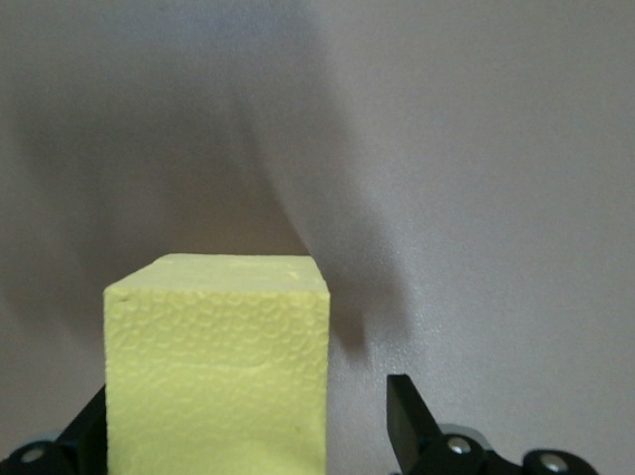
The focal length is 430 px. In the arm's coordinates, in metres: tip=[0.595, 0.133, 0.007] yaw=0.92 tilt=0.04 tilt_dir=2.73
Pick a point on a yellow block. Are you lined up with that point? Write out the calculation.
Yellow block: at (218, 374)
Spot straight below the gripper: (260, 381)
Offset right in the picture ≈ -0.006 m
Offset up in the picture ≈ 0.028 m
Picture right, in the arm's axes = (cos(yaw), sin(yaw)) = (cos(0.92), sin(0.92)) = (0.606, 0.796)
Picture up, in the arm's axes = (-sin(yaw), cos(yaw)) = (-0.796, 0.606)
Move = offset right * picture right + offset up * picture up = -0.006 * (0.606, 0.796) + 0.028 * (-0.796, 0.606) = (-0.026, 0.012) m
Goal = tip + move = (0.595, 0.133) + (-0.026, 0.012) = (0.569, 0.145) m
Length of the move = sqrt((-0.026)^2 + 0.012^2) = 0.029 m
Lined up (within 0.02 m)? 0.029 >= 0.02, so no
